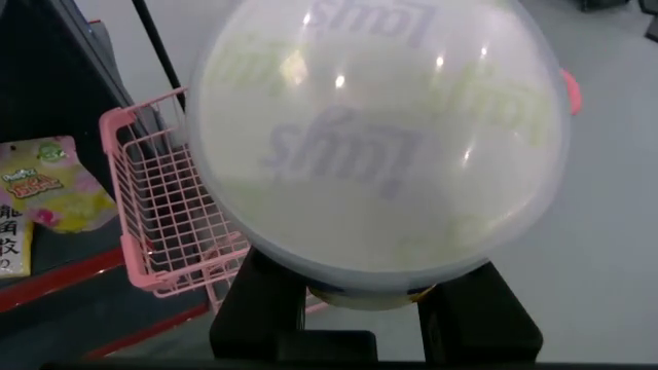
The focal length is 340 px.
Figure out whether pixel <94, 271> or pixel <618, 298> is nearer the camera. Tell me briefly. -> Pixel <94, 271> is the nearer one.
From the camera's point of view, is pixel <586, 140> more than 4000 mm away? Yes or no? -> No.
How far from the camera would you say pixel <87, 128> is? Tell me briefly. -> The depth is 744 mm.
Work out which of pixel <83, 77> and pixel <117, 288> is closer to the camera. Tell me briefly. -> Pixel <83, 77> sits closer.
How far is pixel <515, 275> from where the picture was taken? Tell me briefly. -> 1230 mm or so.
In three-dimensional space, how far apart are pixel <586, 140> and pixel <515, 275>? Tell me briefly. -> 828 mm or so.
